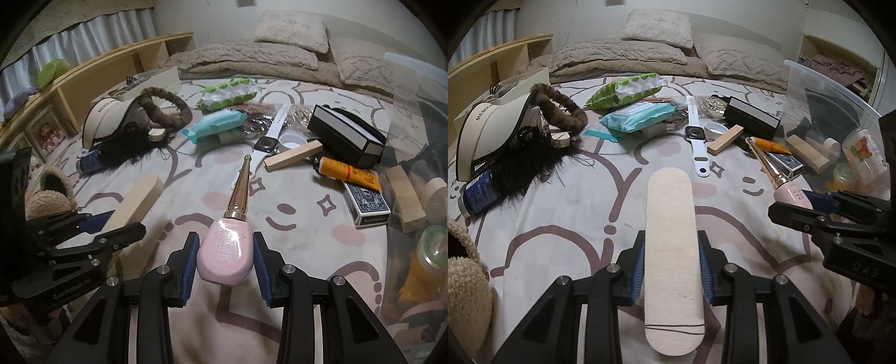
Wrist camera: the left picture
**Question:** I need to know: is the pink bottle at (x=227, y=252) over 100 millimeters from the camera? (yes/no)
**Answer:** no

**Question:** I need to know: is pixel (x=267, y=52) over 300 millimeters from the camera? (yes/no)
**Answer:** yes

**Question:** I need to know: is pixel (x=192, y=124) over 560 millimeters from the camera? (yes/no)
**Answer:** no

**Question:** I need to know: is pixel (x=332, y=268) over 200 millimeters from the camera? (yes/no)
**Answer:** no

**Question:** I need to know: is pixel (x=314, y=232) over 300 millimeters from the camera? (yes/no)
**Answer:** no

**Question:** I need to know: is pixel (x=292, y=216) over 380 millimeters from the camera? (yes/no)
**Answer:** no

